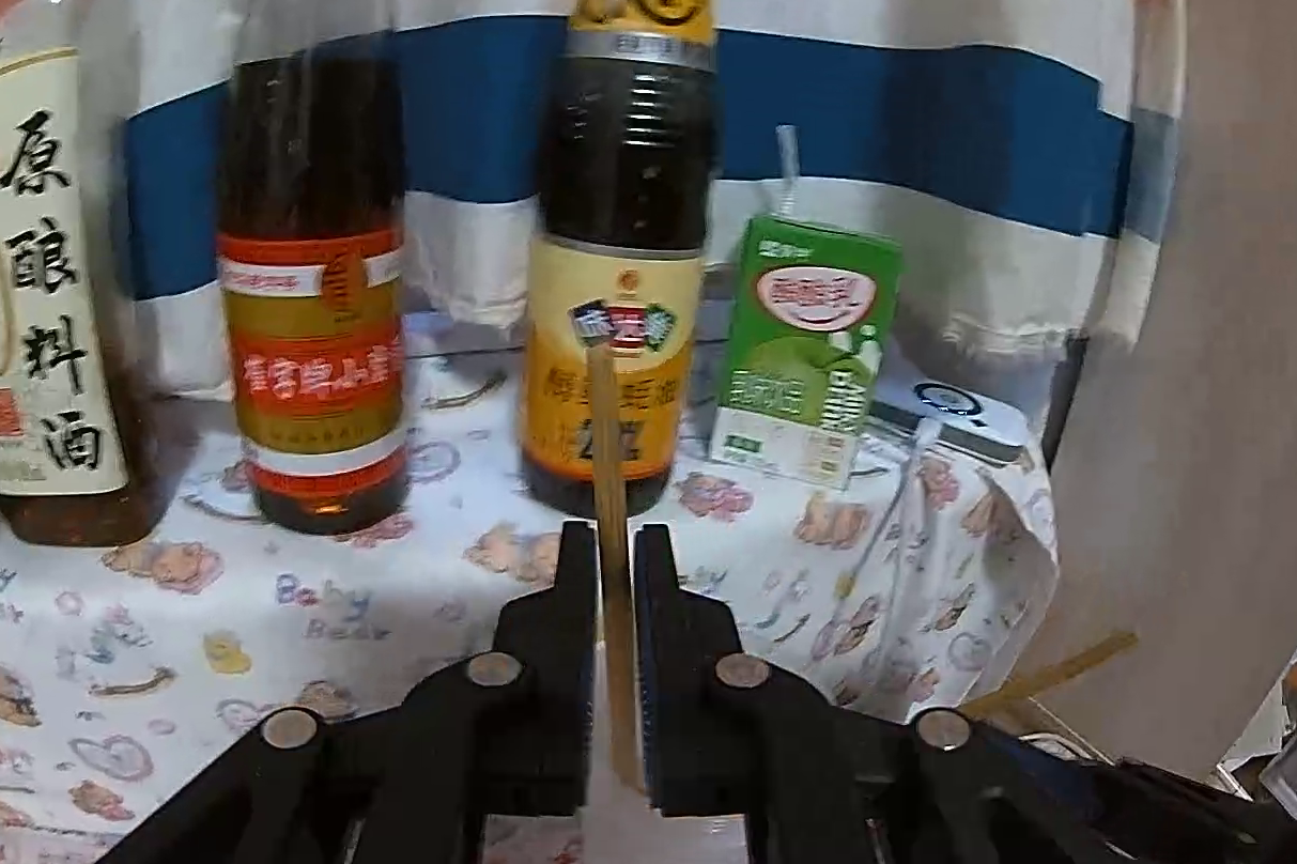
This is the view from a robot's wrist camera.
> What would you say the width of the green milk carton at (814, 292) is? Roughly is fine.
Maybe 6 centimeters.
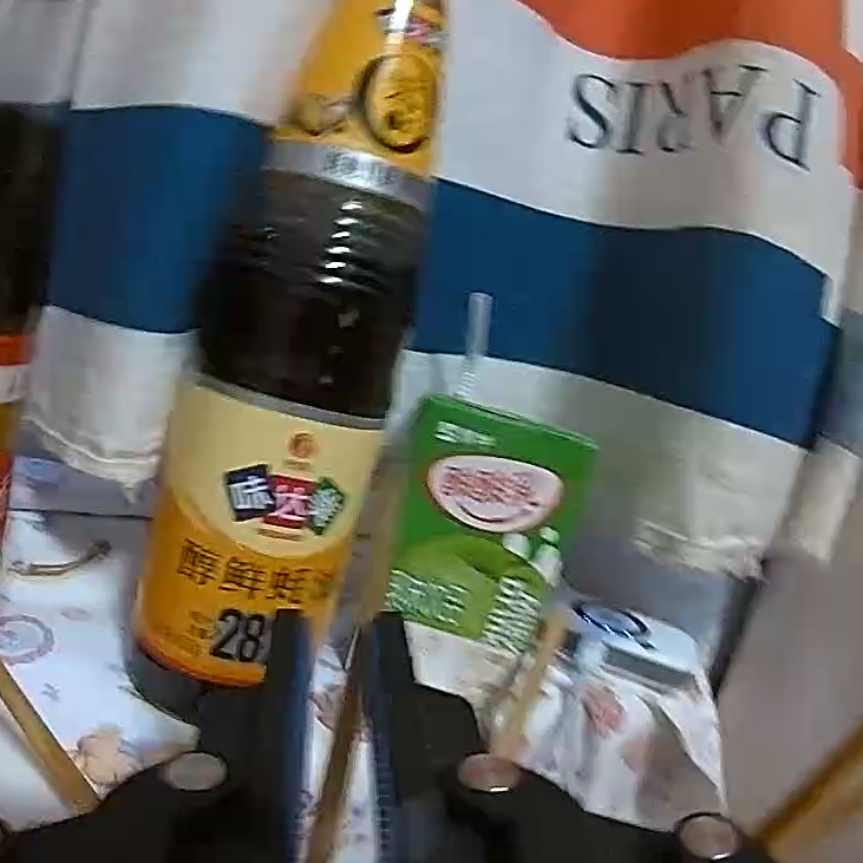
> What would you say the width of the green carton at (494, 483) is? Roughly is fine.
Maybe 6 centimeters.
